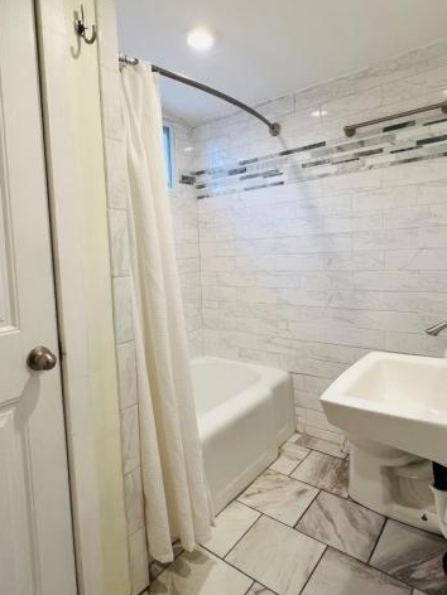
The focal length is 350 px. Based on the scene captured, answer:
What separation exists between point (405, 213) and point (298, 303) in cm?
79

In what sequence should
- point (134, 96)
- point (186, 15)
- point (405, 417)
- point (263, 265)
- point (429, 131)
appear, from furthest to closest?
1. point (263, 265)
2. point (429, 131)
3. point (186, 15)
4. point (134, 96)
5. point (405, 417)

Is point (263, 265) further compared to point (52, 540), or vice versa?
point (263, 265)

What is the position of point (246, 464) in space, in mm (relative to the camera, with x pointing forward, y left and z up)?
(1914, -118, -871)

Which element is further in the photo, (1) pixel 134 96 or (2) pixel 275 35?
(2) pixel 275 35

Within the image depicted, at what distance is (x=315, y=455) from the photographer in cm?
217

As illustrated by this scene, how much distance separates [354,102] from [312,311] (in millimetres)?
1239

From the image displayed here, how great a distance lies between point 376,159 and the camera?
1.91m

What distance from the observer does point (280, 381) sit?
227 centimetres

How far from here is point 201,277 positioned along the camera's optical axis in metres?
2.70

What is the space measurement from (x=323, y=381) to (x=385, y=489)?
683 millimetres

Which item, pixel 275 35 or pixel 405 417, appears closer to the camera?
pixel 405 417

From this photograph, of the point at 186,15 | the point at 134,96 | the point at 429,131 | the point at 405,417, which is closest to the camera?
the point at 405,417

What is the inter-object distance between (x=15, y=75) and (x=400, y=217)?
181 centimetres

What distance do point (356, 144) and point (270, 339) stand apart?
51.8 inches

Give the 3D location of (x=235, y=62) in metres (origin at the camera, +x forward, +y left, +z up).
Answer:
(1.77, -0.06, 1.25)

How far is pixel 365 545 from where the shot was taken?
1531 mm

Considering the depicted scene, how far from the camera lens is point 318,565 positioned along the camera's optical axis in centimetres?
144

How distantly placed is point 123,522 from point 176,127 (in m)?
2.37

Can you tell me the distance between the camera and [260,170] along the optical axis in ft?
7.58

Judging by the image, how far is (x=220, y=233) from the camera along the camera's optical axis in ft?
8.34

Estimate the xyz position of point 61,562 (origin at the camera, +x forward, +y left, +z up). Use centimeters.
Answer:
(104, 47, -76)

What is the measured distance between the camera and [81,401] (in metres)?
1.03
